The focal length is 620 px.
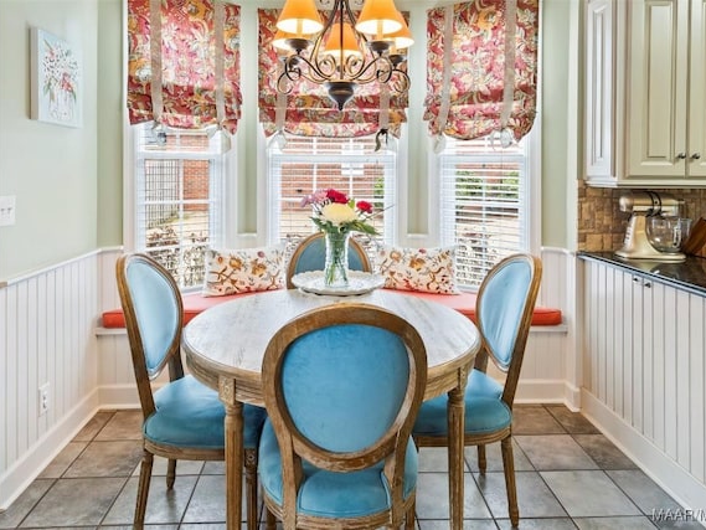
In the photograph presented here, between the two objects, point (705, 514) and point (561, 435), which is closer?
point (705, 514)

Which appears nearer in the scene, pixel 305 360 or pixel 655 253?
pixel 305 360

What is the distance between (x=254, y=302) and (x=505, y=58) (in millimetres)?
2226

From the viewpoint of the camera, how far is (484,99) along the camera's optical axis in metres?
3.80

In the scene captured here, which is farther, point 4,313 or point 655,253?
point 655,253

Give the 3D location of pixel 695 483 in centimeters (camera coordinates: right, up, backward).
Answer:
(132, -85, -244)

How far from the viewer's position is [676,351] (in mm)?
2567

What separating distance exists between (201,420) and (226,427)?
30cm

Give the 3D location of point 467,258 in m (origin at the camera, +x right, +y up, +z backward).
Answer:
(0.75, 0.04, -4.08)

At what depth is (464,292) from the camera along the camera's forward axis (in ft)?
13.2

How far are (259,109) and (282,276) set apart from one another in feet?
3.48

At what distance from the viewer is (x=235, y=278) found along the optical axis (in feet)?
12.5

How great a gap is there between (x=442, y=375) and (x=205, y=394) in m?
0.94

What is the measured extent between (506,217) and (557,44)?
3.47ft

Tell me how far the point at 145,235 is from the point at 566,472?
264cm

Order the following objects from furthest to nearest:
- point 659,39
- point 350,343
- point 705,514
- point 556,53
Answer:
1. point 556,53
2. point 659,39
3. point 705,514
4. point 350,343

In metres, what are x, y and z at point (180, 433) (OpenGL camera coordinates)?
(-0.57, -0.56, -2.05)

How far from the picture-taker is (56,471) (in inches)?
108

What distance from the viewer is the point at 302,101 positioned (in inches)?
154

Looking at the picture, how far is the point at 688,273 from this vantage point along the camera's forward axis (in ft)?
8.86

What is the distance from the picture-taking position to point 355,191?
4123 millimetres

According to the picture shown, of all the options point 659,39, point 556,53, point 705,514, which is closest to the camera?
point 705,514

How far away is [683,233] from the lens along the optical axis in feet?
11.2
